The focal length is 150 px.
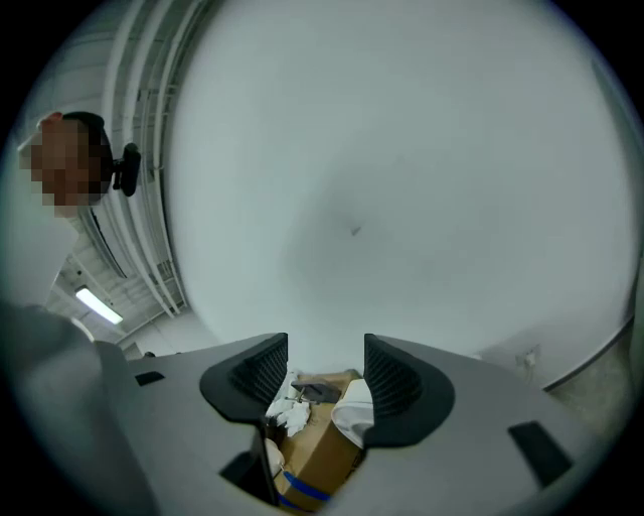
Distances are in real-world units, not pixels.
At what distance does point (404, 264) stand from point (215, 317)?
2.005 metres

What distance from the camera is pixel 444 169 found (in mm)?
203

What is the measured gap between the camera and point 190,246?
1.033 m

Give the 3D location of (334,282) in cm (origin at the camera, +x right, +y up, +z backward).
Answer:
(2.9, -6.6, -42.1)

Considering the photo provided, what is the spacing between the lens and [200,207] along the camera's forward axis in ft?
2.231

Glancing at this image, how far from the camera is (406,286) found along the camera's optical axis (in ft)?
1.053

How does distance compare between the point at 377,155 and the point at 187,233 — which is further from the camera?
the point at 187,233

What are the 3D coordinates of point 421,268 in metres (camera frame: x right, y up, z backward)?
(0.204, -0.020, -0.290)

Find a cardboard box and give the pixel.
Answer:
(317,448)

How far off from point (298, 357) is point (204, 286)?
44.54 inches

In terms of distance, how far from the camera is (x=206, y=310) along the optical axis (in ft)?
5.492

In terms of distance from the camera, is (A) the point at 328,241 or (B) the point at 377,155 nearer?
(B) the point at 377,155

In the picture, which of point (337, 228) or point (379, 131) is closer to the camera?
point (379, 131)

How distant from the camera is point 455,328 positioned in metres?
0.289

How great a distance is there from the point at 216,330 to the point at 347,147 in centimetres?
265.5

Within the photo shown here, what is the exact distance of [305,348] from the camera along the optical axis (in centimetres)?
66.2

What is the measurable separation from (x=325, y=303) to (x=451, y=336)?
0.371 metres

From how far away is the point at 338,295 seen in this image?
1.415 ft
